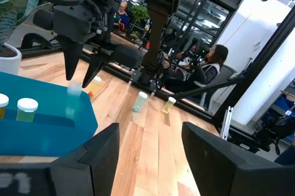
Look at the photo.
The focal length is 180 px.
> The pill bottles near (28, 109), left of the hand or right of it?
Going by the photo, left.
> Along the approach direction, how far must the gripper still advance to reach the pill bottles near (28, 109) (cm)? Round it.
Roughly 14 cm.
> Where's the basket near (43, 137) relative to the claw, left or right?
Left, judging by the image.
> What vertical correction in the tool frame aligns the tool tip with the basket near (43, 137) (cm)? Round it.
Approximately 8 cm down.
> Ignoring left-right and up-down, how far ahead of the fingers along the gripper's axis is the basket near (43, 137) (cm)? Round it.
Roughly 12 cm.
